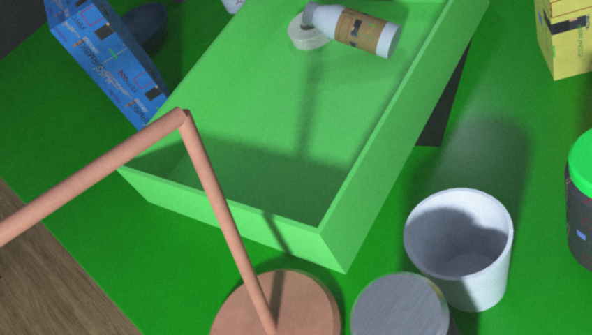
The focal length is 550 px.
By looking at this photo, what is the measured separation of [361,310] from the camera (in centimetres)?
37.1

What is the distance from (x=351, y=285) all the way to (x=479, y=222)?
13.6 centimetres

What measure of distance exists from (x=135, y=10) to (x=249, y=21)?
315 millimetres

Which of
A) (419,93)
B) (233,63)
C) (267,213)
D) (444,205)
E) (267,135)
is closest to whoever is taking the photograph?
(444,205)

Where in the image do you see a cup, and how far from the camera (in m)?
(462, 246), 0.491 m

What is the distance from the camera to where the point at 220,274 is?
1.942 ft

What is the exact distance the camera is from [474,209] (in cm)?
45.3

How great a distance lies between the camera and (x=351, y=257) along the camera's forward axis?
536mm

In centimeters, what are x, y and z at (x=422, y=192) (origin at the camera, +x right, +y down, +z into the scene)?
(12.8, 2.5, 55.9)

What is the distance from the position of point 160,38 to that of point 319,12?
1.139ft

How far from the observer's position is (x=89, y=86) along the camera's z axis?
37.43 inches

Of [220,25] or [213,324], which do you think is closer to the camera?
[213,324]

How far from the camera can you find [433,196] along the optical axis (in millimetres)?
451

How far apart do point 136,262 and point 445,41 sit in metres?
0.43

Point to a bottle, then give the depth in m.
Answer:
(353, 28), 0.675 m

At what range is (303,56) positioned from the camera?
2.519ft

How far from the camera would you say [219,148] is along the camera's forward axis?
0.71 m

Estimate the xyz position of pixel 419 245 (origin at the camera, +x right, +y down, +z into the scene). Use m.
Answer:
(0.102, 0.064, 0.457)

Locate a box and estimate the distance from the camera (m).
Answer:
(109, 56), 0.701 m

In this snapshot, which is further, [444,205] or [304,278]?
[304,278]
